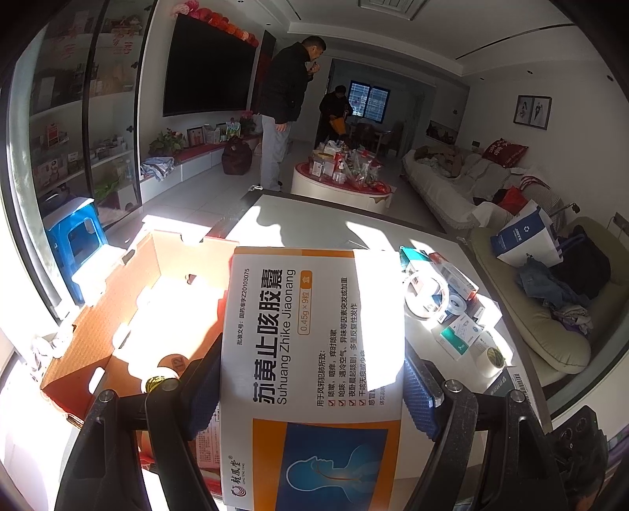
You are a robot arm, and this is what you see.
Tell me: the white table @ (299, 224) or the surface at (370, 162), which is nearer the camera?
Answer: The white table @ (299, 224) is closer.
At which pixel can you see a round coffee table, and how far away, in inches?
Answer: (337, 188), 57.0 in
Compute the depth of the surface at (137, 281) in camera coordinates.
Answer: I'd estimate 10.8 in.
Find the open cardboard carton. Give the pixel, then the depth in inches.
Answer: (118, 315), 9.1 in
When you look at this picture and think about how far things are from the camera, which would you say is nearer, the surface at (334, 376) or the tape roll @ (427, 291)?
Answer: The surface at (334, 376) is in front.
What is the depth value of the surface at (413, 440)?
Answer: 8.5 in from the camera.
